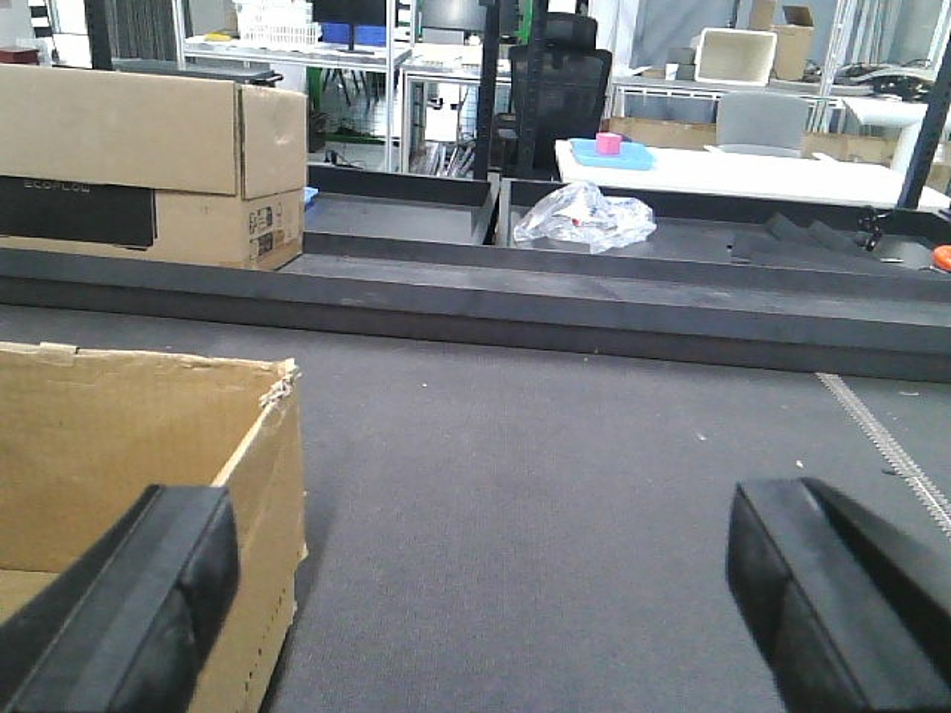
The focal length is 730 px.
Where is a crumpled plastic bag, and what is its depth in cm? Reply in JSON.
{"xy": [587, 219], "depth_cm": 162.8}
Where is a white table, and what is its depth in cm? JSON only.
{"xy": [773, 170], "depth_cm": 231.8}
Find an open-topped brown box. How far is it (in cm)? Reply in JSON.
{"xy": [150, 431], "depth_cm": 48.2}
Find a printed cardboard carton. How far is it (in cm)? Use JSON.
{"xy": [150, 165], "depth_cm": 89.4}
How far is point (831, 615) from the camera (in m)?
0.082
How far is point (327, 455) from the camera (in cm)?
70.8
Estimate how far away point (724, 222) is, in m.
1.947
